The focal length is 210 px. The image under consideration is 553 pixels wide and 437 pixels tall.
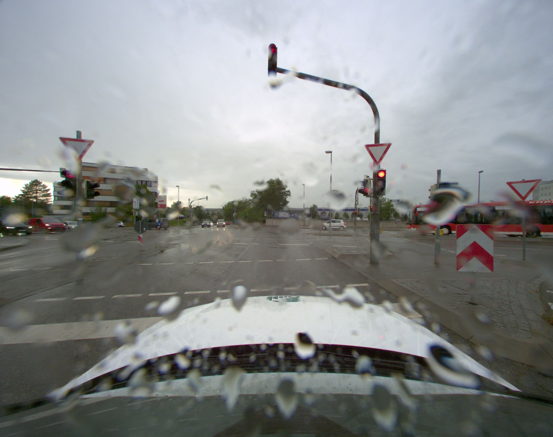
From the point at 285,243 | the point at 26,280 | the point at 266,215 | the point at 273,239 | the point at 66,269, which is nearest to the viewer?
the point at 26,280

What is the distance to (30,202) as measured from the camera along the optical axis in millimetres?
76169

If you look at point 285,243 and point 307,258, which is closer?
point 307,258

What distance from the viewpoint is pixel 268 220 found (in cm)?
4736

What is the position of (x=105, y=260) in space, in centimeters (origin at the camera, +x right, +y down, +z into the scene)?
(-614, 149, 725)

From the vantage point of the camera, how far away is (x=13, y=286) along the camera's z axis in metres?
4.86

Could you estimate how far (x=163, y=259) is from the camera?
26.3ft

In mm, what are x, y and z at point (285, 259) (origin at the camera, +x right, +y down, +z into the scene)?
(202, 1529, 7597)

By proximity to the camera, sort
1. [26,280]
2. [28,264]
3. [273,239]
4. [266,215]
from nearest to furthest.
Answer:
[26,280] < [28,264] < [273,239] < [266,215]

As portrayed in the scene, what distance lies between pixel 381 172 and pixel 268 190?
136 ft

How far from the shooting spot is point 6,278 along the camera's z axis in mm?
5688

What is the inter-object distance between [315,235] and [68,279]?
1604cm

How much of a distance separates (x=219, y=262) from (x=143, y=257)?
15.1 feet

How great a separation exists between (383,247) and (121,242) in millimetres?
12637

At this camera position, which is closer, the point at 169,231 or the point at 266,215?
the point at 169,231

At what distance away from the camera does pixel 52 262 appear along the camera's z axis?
25.1 feet

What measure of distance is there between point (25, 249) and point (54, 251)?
2.52 meters

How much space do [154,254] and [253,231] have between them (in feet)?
53.4

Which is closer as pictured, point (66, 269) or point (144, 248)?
point (66, 269)

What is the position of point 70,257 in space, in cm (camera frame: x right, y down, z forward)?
(-917, 171, 904)

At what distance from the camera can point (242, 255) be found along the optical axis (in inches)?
339

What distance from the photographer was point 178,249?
10448mm

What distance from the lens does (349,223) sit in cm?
2888
